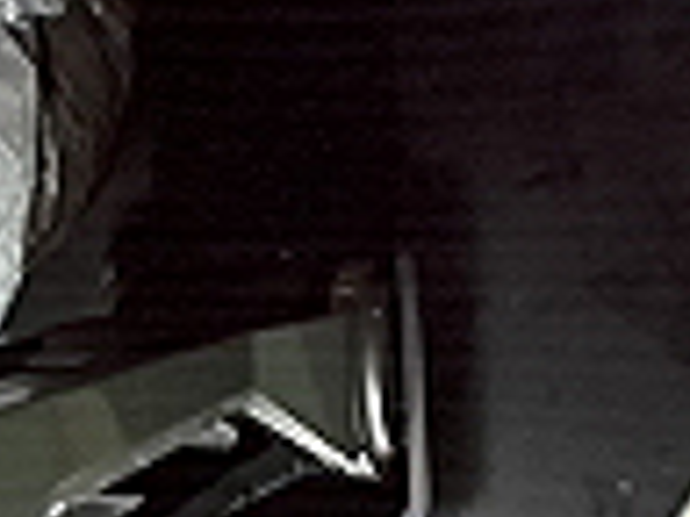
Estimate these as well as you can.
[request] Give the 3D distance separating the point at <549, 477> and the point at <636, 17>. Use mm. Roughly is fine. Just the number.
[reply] 270
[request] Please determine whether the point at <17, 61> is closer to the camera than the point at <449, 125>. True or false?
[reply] True
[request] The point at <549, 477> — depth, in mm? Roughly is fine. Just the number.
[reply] 389
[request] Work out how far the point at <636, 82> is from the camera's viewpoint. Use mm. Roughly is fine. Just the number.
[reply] 387
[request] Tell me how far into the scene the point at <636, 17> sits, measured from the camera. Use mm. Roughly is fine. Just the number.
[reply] 386
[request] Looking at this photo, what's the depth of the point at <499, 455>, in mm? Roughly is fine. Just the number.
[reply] 395
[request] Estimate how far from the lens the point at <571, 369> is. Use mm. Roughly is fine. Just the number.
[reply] 389
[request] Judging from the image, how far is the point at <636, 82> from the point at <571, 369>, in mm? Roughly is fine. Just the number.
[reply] 169
